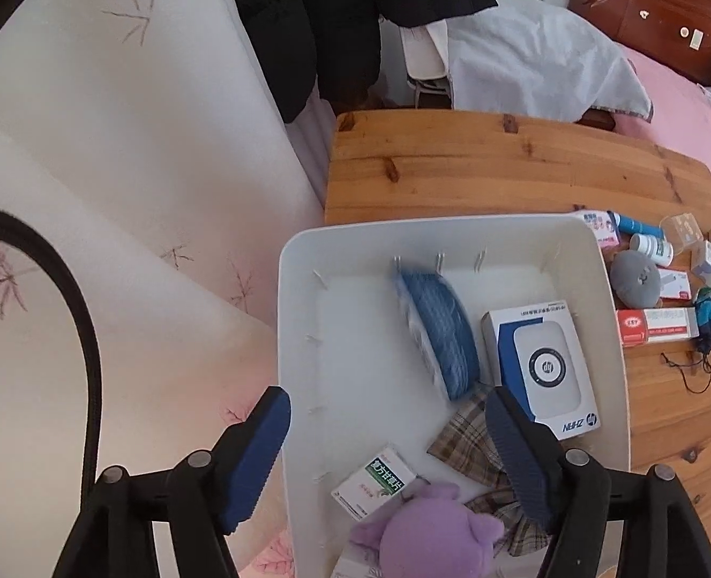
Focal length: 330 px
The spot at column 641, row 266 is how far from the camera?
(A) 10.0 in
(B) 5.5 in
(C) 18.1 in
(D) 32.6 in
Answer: A
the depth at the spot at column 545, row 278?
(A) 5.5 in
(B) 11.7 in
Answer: B
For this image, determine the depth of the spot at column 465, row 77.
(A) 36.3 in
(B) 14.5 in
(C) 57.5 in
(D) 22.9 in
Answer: D
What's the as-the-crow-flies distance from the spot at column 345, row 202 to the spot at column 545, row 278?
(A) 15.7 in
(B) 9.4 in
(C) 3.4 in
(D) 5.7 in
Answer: B
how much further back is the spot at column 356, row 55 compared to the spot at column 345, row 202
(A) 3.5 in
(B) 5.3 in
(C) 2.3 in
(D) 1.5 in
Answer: B
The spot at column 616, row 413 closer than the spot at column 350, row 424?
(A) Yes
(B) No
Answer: A
